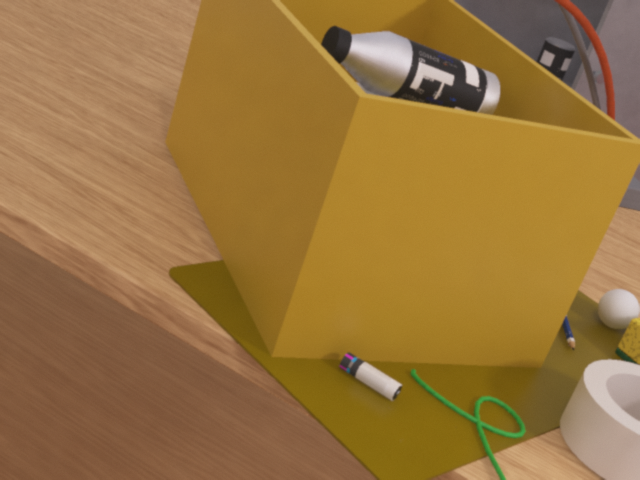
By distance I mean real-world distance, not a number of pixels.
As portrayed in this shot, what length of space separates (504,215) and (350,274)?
0.131 metres

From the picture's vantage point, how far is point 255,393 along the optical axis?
2016 mm

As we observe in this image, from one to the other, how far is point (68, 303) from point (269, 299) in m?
1.375

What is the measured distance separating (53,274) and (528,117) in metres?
1.457

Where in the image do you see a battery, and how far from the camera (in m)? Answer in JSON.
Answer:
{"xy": [370, 376], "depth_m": 0.790}

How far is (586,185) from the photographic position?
81.2 centimetres

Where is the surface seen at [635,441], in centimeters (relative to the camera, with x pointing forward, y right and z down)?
(76.4, 23.5, 15.0)

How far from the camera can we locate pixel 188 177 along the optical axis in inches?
39.87

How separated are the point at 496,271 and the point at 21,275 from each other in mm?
1512

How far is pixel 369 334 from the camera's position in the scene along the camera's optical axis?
81.6 cm

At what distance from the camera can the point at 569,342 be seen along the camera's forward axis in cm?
95.7

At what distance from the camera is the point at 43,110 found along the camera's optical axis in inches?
42.39

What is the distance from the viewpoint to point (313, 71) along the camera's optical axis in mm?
770

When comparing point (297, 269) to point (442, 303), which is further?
point (442, 303)

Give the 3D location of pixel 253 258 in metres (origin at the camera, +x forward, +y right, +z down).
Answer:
(0.844, -0.055, 0.015)

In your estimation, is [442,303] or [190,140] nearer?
[442,303]

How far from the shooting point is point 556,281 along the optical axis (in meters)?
0.857

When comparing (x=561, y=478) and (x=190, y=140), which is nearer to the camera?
(x=561, y=478)
